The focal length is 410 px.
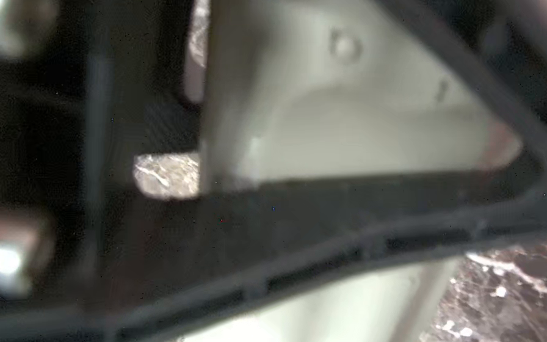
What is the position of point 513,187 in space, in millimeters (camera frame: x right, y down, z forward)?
(30, 2, 50)

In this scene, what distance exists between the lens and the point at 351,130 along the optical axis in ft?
0.168

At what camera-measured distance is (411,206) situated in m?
0.051

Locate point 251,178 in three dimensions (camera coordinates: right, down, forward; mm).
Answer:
(-3, 1, 57)

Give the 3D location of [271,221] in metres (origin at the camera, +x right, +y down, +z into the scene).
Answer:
(0.000, 0.006, 0.050)

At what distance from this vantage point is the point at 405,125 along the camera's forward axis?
50 millimetres

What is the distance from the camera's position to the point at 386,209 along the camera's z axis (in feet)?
0.166

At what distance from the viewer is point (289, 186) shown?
55mm

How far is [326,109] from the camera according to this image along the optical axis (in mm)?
50

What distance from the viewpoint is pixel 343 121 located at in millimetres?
51

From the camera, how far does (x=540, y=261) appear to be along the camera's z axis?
0.191 m

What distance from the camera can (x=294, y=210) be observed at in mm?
51
